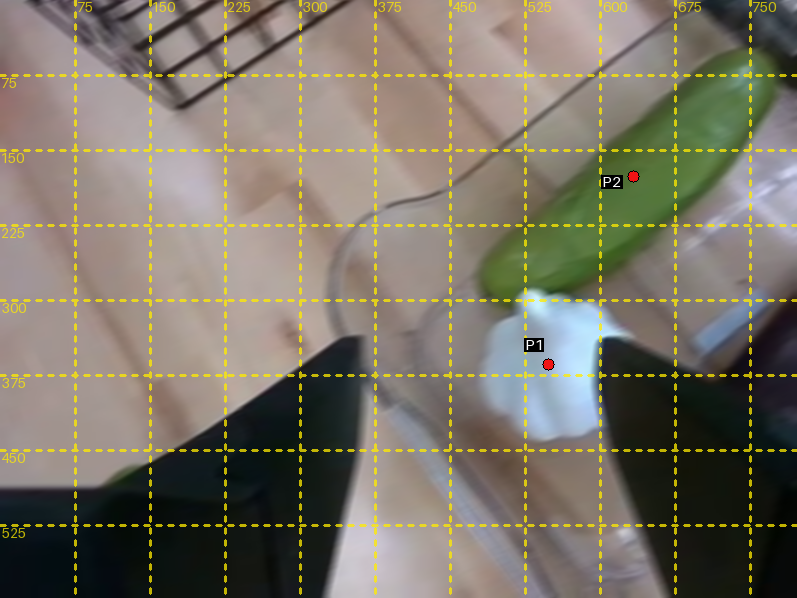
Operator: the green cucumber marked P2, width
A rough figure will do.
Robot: 43 millimeters
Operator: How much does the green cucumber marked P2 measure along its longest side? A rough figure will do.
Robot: 158 millimeters
